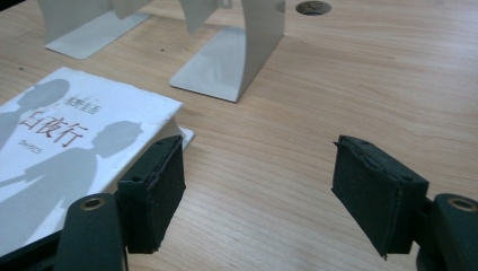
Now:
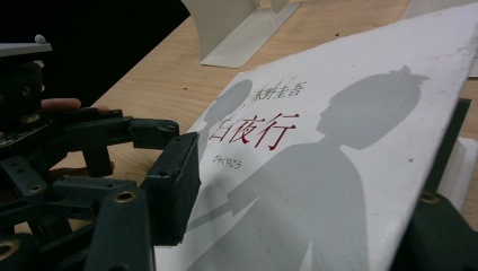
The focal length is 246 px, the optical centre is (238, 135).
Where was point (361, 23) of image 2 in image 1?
[179, 45]
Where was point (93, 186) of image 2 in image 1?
moved
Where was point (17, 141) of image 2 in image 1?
out of view
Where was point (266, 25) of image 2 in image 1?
[118, 26]
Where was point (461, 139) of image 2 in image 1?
[188, 130]
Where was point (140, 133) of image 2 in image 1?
out of view
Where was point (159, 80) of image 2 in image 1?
out of view
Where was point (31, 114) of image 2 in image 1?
out of view
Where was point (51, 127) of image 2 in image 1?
out of view
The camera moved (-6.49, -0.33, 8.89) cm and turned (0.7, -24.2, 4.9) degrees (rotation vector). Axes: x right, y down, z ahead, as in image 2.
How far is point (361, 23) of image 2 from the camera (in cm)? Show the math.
Match in image 1: (179, 45)
Lens distortion: small
Corrected for the turn = (179, 45) rotated by (-0.7, 24.2, -4.9) degrees = (277, 51)
Shift in x = 277 - 361 = -84 px
Pixels from centre = 277 - 238 = 39 px
Depth = (focal length × move right - pixels from centre × move ahead) / shift = (246 × (-6.49) - 39 × 8.89) / (-84) = (-1596.54 - 346.71) / (-84) = -1943.25 / (-84) = 23.1 cm
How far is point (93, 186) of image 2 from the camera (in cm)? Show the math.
Match in image 1: it moved, so can't triangulate
Estimated depth ≈ 10.3 cm
